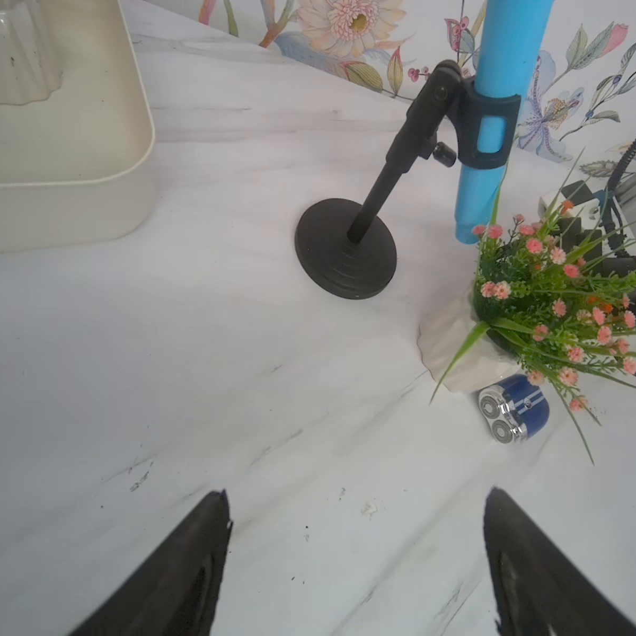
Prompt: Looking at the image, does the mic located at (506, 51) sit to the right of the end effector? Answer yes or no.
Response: Yes

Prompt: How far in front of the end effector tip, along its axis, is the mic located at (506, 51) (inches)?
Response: The remaining forward travel before the fingers are even with the mic located at (506, 51) is 7.1 inches.

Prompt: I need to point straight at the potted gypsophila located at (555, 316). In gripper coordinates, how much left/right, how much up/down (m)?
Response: The in-plane displacement from the gripper axis to the potted gypsophila located at (555, 316) amounts to 0.138 metres to the right and 0.028 metres down.

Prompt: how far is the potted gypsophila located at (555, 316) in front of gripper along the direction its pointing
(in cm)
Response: The remaining forward travel before the fingers are even with the potted gypsophila located at (555, 316) is 15.8 centimetres.

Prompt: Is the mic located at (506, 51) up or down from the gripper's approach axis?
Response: In the gripper frame, the vertical direction toward the mic located at (506, 51) is up.

